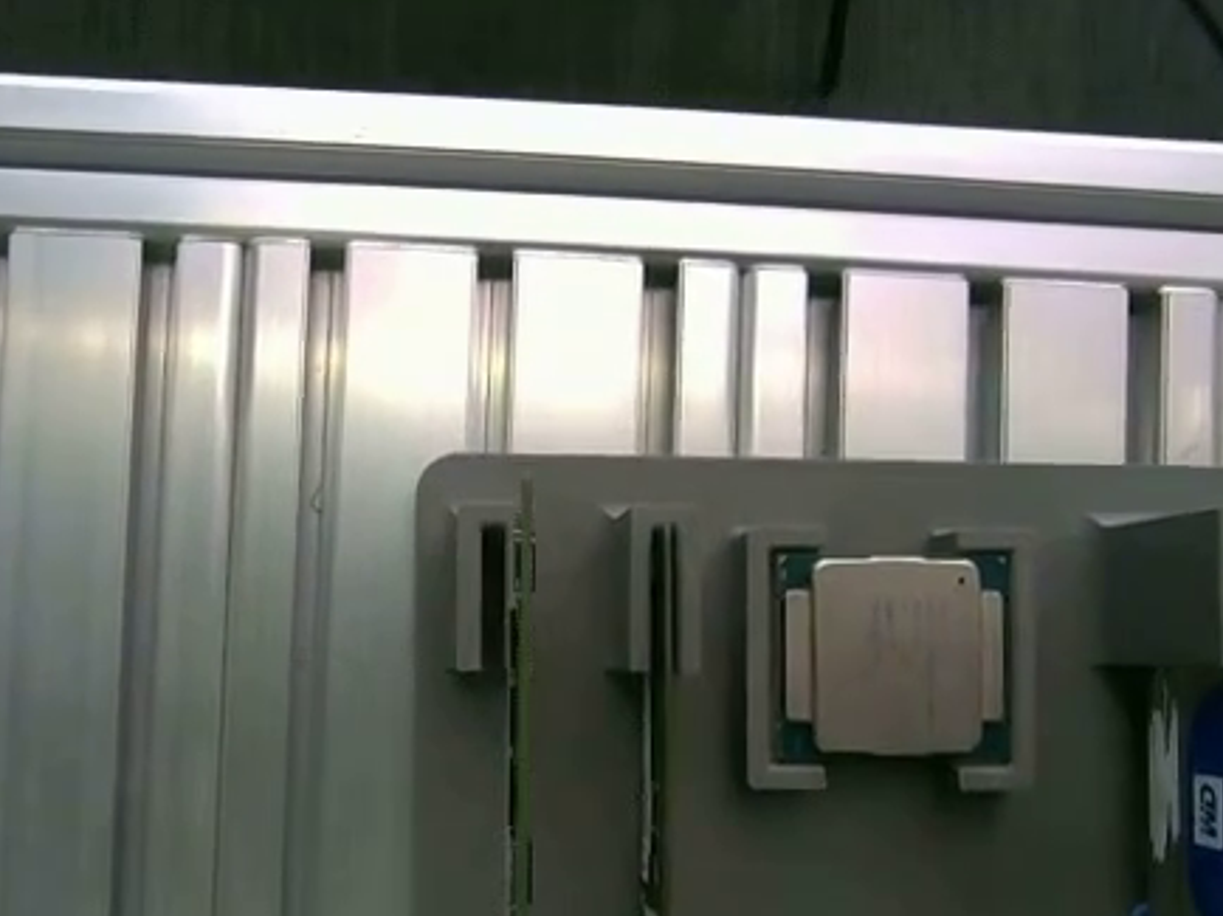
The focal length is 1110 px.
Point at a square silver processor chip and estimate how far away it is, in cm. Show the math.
Location: (897, 621)
Opposite edges: (897, 559), (897, 753)
Apparent size = 753 - 559 = 194 px
Physical size ~ 4.2 cm
Distance = focal length * physical size / apparent size = 1110 * 4.2 / 194 = 24.0 cm
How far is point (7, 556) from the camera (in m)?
0.259
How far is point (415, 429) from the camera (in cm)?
26.1
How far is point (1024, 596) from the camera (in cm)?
24.4
